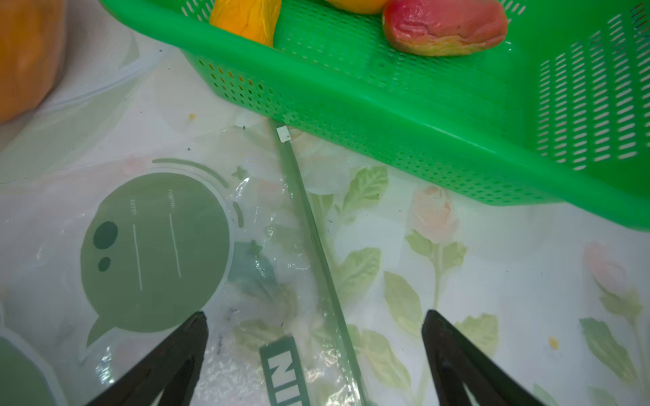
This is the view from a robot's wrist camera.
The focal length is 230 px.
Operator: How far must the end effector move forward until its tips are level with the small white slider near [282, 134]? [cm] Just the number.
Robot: 15.1
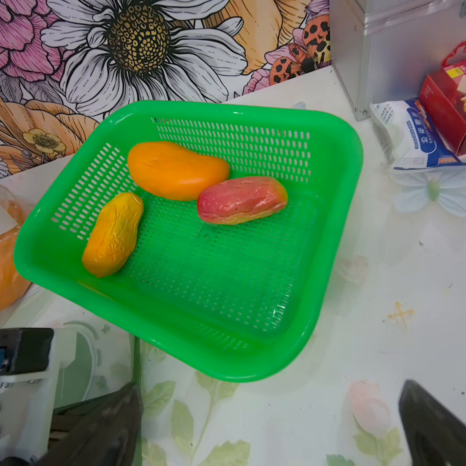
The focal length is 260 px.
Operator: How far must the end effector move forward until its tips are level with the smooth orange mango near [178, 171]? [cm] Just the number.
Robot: 29.0
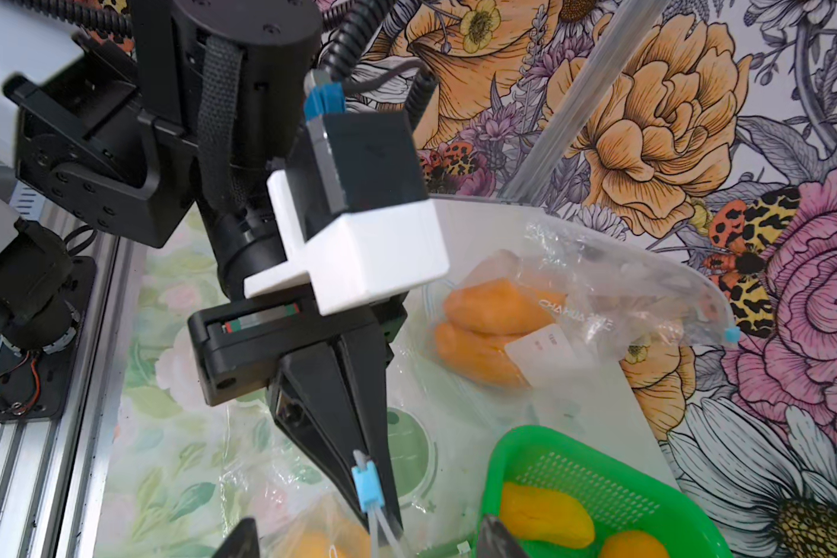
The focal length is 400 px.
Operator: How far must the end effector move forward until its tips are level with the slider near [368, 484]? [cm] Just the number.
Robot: 4.6
